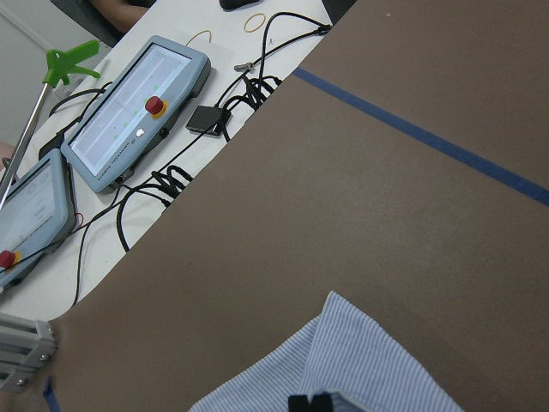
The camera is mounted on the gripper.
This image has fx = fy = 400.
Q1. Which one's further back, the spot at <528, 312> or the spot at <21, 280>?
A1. spot at <21, 280>

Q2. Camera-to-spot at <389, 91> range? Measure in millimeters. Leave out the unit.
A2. 351

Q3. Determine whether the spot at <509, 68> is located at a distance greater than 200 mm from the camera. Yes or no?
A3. yes

